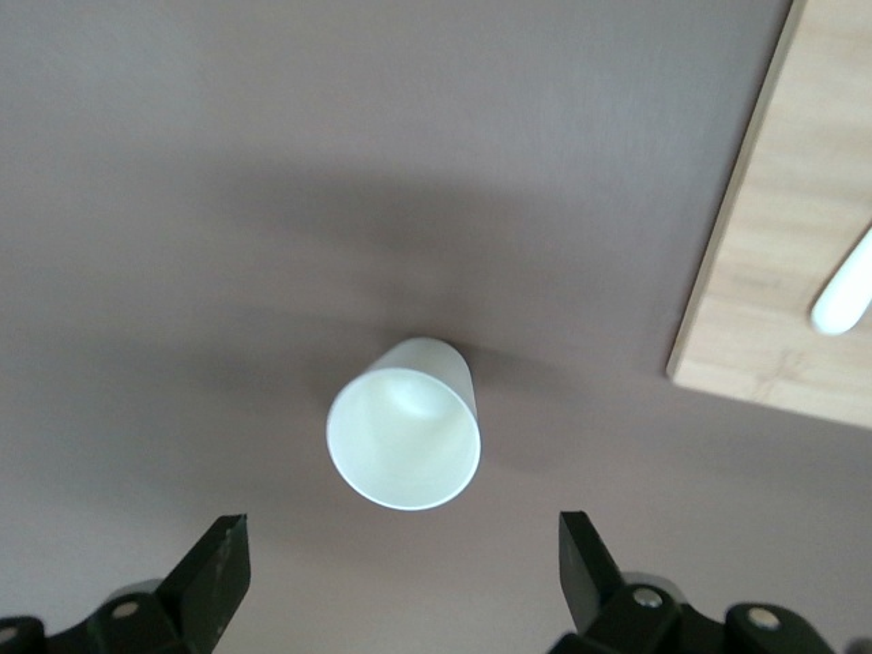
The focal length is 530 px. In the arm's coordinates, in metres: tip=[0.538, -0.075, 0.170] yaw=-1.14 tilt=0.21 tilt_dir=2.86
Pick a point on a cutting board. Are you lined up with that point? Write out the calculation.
Cutting board: pixel (790, 245)
Going straight down, the gripper lands at: (452, 364)
Gap right in the image ≈ 0.177 m
Gap up in the image ≈ 0.067 m
Image right, in the arm's axes = (cos(yaw), sin(yaw)) = (cos(-1.14), sin(-1.14)) = (0.418, -0.909)
Image up, in the arm's axes = (-sin(yaw), cos(yaw)) = (0.909, 0.418)
Move = gap right × image right + gap up × image up = 0.177 × (0.418, -0.909) + 0.067 × (0.909, 0.418) = (0.135, -0.133) m
Target = tip + move = (0.538, -0.075) + (0.135, -0.133) = (0.673, -0.208) m
Distance to move = √(0.135² + (-0.133)²) = 0.190 m
Lined up (within 0.02 m)? 0.190 ≥ 0.02, so no
